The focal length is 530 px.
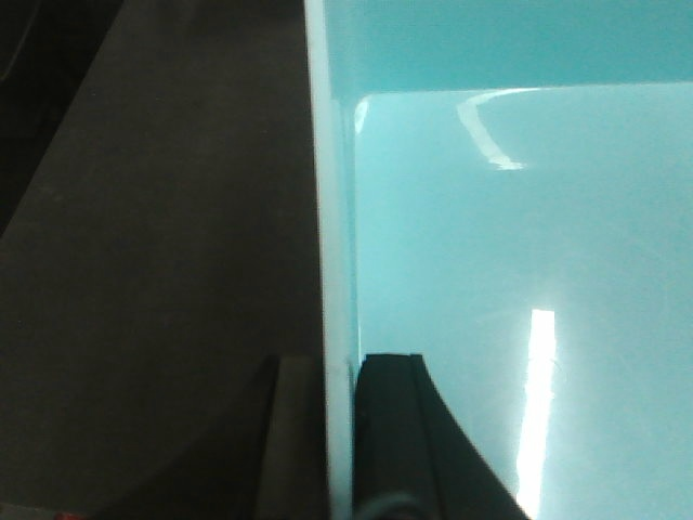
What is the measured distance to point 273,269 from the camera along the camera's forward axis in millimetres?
514

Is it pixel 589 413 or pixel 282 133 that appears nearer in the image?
pixel 589 413

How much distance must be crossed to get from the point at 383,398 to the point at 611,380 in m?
0.141

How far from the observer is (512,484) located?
0.185 m

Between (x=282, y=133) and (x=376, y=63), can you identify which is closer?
(x=376, y=63)

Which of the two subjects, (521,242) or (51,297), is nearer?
(521,242)

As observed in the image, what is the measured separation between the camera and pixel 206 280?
1.675 ft

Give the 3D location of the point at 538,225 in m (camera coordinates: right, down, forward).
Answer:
(0.081, -0.004, 0.212)

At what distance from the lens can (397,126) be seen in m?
0.231

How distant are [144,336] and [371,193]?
32.8 centimetres

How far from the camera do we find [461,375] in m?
0.198

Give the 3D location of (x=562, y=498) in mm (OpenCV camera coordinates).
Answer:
(79, 91, 185)

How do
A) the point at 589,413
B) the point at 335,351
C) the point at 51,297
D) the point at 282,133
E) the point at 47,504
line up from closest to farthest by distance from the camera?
the point at 335,351, the point at 589,413, the point at 47,504, the point at 51,297, the point at 282,133

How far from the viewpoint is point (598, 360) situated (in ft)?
0.650

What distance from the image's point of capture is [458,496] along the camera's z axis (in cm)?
7.1

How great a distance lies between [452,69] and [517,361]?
0.119 metres

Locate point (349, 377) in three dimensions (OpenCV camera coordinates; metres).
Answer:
(0.003, 0.024, 0.092)

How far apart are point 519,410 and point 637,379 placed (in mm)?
45

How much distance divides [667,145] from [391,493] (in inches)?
8.07

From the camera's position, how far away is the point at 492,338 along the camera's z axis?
20.1 cm

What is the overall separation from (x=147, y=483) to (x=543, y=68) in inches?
8.27

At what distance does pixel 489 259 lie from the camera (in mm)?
210

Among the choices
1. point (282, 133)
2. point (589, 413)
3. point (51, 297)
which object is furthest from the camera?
point (282, 133)
